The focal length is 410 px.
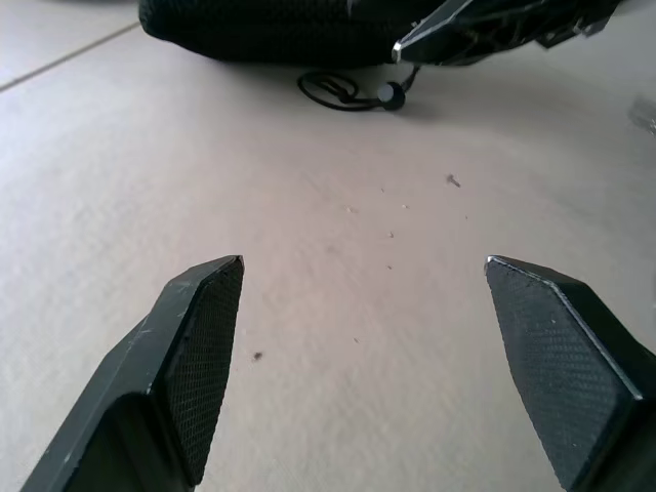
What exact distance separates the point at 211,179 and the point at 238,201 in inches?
0.64

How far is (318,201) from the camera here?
178mm

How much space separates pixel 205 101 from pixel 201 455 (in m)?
0.17

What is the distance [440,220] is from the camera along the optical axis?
0.18 metres

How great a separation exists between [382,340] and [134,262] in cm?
9.3

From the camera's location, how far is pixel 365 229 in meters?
0.17

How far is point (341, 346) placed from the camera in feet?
0.46

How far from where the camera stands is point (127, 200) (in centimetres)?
16.2

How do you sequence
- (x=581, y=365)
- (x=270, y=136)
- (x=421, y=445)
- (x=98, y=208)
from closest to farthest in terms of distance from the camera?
(x=581, y=365) → (x=421, y=445) → (x=98, y=208) → (x=270, y=136)

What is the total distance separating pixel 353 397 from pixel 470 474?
4.1 cm

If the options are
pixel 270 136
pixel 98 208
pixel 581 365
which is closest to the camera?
pixel 581 365

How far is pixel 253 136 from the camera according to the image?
194 millimetres

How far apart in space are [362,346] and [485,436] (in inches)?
1.87

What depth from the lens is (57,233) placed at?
148mm

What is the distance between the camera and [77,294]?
0.445 ft

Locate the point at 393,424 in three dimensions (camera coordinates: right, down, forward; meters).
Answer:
(0.020, 0.056, 0.128)

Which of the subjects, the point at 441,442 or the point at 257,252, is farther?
the point at 257,252

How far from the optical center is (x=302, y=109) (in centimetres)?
21.2

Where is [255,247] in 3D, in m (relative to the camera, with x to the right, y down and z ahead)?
(-0.028, 0.000, 0.159)

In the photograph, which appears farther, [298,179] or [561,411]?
[298,179]

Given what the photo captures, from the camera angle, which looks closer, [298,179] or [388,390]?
[388,390]

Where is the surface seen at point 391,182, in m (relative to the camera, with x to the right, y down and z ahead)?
(0.029, -0.030, 0.191)

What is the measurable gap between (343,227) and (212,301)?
9.9cm
